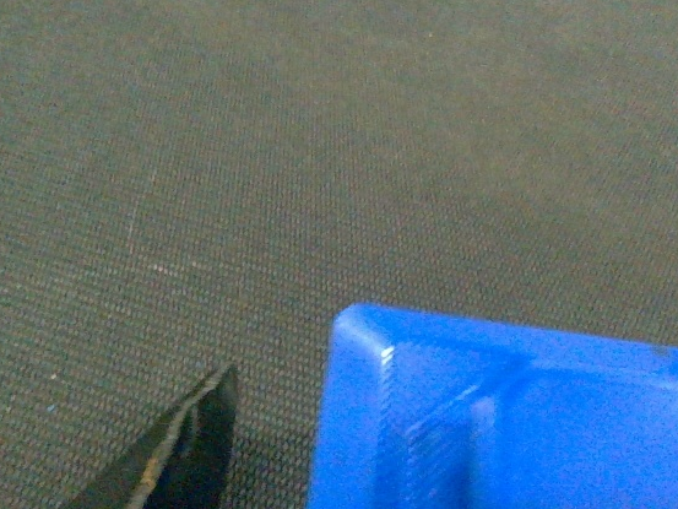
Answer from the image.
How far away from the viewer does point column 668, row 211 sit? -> around 165 mm
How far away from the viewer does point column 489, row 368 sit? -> around 64 mm
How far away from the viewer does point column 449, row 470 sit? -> around 59 mm
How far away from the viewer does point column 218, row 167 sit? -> around 159 mm
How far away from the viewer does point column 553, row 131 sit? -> around 182 mm
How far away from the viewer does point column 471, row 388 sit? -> around 63 mm
